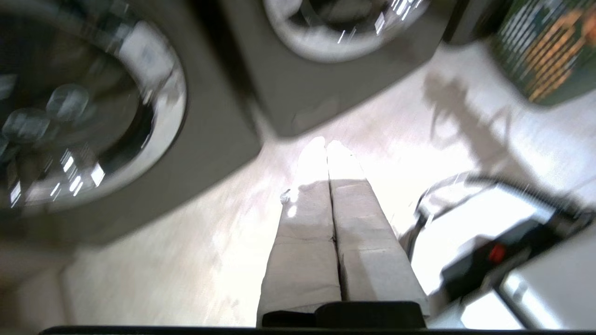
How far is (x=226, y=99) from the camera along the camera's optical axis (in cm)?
73.4

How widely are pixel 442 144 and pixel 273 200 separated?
606mm

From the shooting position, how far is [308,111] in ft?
3.019

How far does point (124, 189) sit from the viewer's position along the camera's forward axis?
749 millimetres

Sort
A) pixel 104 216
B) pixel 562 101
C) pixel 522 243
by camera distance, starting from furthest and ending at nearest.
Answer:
pixel 562 101
pixel 104 216
pixel 522 243

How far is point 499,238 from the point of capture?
0.662 meters

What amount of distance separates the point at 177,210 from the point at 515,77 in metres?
1.204

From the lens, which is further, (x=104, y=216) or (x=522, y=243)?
(x=104, y=216)

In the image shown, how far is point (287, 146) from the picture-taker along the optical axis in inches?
41.45

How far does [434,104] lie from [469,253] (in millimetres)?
611

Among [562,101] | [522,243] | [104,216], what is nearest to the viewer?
[522,243]

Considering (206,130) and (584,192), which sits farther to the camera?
(584,192)

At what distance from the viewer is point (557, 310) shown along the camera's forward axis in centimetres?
41.6

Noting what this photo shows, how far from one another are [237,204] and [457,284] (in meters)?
0.685

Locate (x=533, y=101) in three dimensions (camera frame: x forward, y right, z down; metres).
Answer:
(0.973, 0.767, -0.215)

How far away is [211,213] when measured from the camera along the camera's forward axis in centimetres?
103.8

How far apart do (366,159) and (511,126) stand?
50.2 cm

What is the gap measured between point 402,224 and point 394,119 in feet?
1.246

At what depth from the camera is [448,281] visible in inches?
25.68

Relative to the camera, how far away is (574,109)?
102.0 cm

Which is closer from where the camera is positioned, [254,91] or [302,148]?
[254,91]

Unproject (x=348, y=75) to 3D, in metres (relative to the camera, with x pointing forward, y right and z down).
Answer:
(0.873, 0.149, -0.268)

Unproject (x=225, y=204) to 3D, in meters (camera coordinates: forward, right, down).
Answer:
(1.044, -0.243, 0.123)
